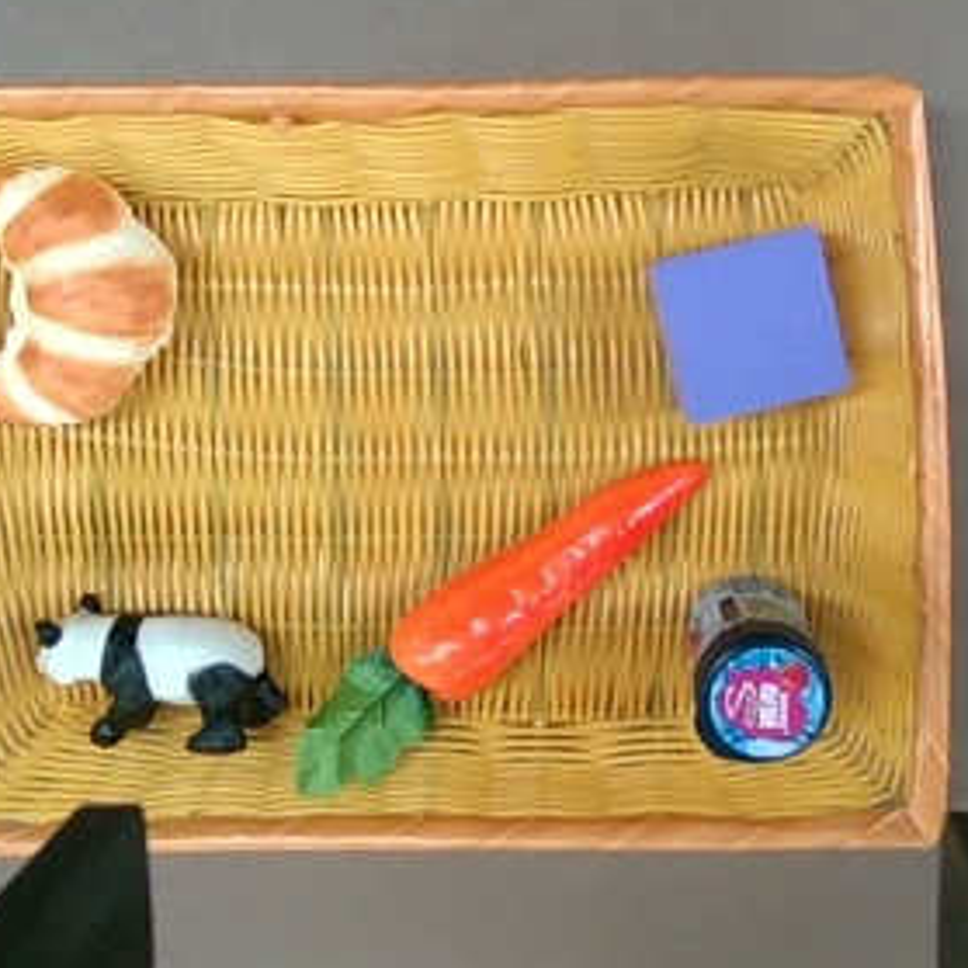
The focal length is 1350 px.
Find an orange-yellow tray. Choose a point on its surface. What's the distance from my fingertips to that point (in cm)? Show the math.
Where the fingertips would meet: at (544, 891), depth ≈ 16.4 cm
Orange-yellow tray: at (914, 438), depth ≈ 49.1 cm
Forward = object depth - fingertip depth = 49.1 - 16.4 = 32.7 cm
Right of the fingertips ≈ 11.4 cm
Down from the fingertips ≈ -4.2 cm
Distance = sqrt(forward^2 + right^2 + down^2) = sqrt(32.7^2 + 11.4^2 + (-4.2)^2) = 34.9 cm
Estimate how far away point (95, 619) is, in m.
0.533
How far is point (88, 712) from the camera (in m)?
0.551
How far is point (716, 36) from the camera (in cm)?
54.0
